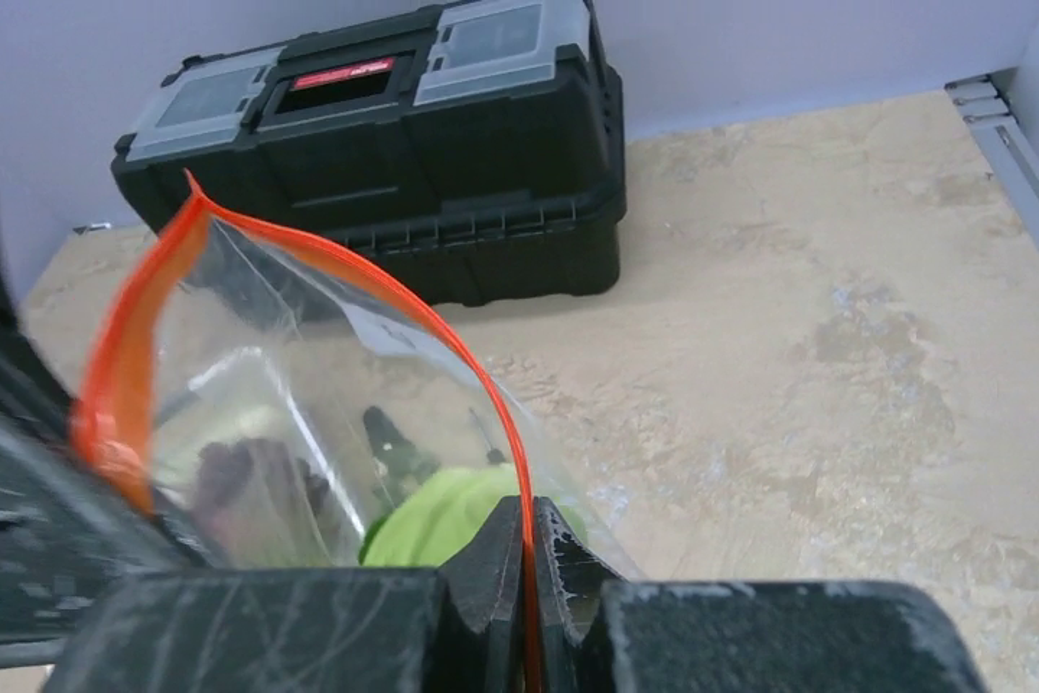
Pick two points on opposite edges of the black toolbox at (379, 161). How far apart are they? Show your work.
Actual size ≈ 40.8 cm
Edge pixels: (120, 187), (622, 138)
Size in pixels = √((622 − 120)² + (187 − 138)²) = 504 px
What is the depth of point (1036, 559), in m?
0.371
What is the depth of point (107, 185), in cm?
82.1
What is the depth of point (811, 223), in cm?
56.4
